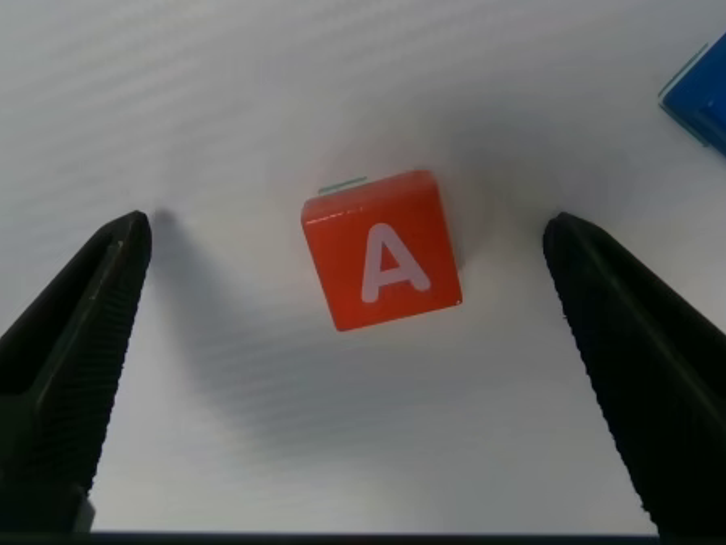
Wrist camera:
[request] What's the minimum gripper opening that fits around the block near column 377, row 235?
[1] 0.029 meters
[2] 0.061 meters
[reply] 1
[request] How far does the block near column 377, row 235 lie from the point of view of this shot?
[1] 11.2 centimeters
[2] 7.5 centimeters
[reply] 1
